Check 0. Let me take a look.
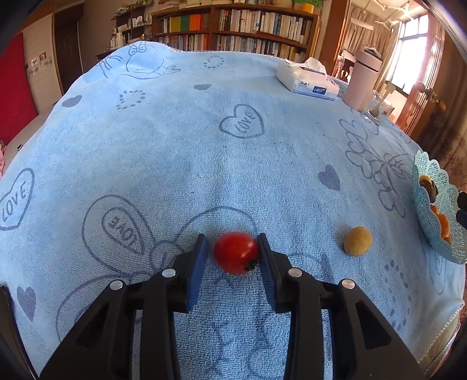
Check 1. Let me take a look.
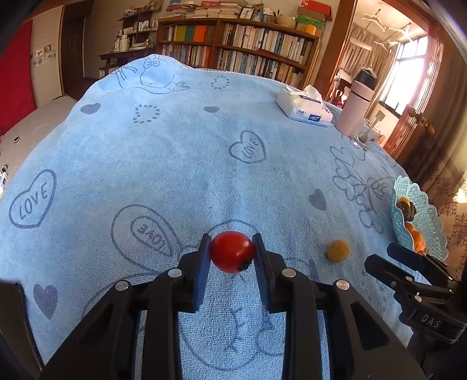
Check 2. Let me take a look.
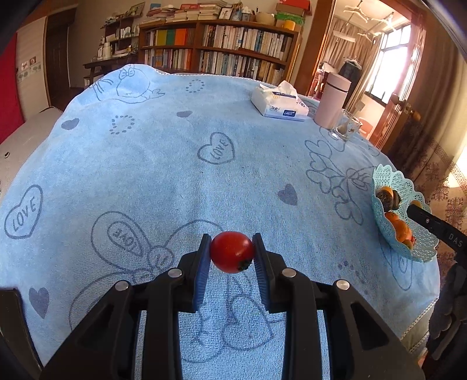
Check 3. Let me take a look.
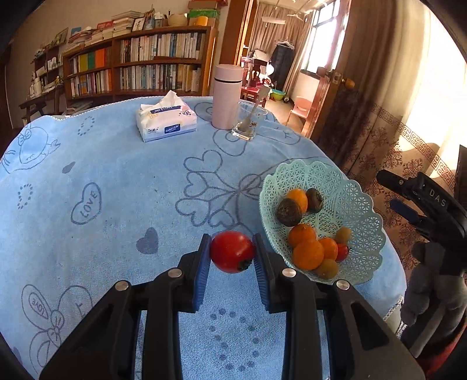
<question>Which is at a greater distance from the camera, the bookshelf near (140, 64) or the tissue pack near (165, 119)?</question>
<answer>The bookshelf, it's more distant.</answer>
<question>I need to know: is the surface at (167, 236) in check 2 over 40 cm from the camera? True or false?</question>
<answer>false</answer>
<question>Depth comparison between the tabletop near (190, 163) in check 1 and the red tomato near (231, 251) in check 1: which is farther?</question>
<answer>Looks like the tabletop.</answer>
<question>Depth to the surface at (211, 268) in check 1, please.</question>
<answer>That's 14.3 cm.</answer>
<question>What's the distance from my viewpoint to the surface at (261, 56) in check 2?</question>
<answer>Roughly 101.6 cm from the viewpoint.</answer>
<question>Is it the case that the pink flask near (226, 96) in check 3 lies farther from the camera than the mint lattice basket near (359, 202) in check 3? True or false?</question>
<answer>true</answer>
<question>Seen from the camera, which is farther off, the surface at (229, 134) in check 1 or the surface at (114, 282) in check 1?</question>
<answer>The surface at (229, 134) in check 1 is further away.</answer>
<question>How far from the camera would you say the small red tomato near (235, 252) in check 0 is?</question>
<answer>About 10.1 cm.</answer>
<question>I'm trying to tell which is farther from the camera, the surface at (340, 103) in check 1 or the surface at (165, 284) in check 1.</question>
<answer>Farther: the surface at (340, 103) in check 1</answer>
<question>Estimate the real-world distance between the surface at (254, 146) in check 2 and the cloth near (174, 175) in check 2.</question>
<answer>Somewhere around 14.5 cm.</answer>
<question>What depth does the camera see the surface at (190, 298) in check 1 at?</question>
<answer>6.5 cm from the camera.</answer>
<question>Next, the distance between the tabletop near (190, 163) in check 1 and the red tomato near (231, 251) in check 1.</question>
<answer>approx 14.6 cm</answer>
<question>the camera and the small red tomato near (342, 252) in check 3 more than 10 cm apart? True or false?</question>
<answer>true</answer>
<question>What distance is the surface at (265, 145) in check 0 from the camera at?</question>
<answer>Maybe 19.6 cm.</answer>
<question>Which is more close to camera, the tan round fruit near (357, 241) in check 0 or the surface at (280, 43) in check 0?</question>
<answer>the tan round fruit near (357, 241) in check 0</answer>
